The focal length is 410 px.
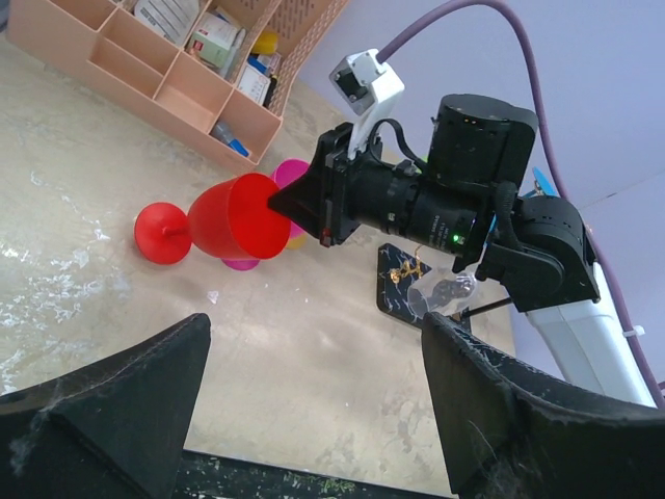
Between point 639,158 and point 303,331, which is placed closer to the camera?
point 303,331

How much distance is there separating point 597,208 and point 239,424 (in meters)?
1.013

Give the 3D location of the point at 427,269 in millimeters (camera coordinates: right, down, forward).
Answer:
(187, 35, 843)

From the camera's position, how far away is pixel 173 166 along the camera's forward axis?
0.558 meters

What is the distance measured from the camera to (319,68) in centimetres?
81.6

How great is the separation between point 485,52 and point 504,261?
0.635 m

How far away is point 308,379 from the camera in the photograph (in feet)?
1.871

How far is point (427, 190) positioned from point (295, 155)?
0.463m

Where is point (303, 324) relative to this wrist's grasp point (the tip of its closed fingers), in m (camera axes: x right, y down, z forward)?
(-0.042, 0.082, 0.455)

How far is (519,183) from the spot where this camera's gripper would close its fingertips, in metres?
0.205

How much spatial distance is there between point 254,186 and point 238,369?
0.802 feet

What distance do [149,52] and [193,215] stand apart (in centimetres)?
28.7

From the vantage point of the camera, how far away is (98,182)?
0.482 metres

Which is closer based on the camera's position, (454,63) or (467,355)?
(467,355)

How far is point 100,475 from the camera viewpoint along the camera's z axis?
0.256 ft

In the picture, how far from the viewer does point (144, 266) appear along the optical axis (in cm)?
48.1

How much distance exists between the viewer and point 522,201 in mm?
320

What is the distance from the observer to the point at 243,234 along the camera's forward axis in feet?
1.274

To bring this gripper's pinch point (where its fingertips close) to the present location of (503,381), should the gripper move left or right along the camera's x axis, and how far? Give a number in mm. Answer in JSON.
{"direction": "right", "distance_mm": 43}

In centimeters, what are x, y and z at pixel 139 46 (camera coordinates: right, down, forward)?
(-25.8, -27.0, 52.1)

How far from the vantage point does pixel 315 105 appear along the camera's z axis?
0.836 metres

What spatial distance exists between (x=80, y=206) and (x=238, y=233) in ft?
0.708

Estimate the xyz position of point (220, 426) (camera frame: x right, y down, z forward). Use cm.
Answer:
(-13.6, 20.2, 46.8)

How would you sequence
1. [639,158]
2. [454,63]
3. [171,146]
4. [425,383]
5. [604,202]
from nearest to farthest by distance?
[171,146], [425,383], [454,63], [639,158], [604,202]

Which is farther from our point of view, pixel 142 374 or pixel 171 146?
pixel 171 146

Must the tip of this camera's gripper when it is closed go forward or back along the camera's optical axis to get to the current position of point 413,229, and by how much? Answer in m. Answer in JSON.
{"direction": "forward", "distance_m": 0.177}

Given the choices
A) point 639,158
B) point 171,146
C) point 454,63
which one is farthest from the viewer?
point 639,158
